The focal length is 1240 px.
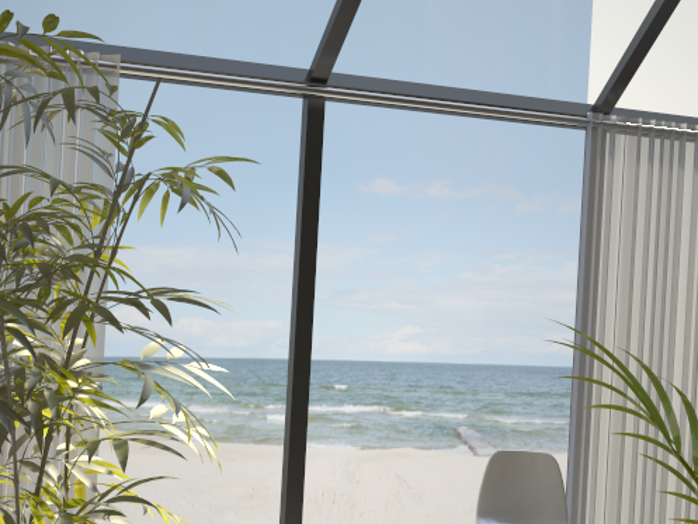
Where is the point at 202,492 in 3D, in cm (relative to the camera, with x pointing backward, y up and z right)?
(-1533, -285, -181)

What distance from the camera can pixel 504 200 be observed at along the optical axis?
15982 mm

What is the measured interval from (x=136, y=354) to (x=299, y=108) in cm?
366

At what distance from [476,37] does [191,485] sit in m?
6.69

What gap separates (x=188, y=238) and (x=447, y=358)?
3627 millimetres

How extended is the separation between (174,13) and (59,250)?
13.4 meters

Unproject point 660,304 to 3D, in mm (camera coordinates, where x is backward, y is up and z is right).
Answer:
(-5558, -187, 1382)

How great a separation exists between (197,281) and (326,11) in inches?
148

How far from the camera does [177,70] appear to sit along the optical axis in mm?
4575

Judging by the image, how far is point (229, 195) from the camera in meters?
15.4

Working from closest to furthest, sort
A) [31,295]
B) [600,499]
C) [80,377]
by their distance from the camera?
[80,377], [31,295], [600,499]

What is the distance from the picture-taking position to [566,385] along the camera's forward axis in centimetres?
1606

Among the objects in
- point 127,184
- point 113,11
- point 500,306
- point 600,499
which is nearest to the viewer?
point 127,184

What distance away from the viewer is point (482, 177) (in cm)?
1595

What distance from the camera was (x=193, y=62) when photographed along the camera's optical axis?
187 inches

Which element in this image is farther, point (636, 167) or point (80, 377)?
point (636, 167)

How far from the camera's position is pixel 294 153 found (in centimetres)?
1556

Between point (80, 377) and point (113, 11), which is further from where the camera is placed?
point (113, 11)

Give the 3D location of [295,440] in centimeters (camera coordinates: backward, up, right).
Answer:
(-495, -71, -21)

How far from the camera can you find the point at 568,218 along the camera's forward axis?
632 inches

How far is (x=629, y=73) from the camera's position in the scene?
540cm

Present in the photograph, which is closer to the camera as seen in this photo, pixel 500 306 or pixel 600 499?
pixel 600 499

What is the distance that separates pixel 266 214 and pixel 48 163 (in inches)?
435
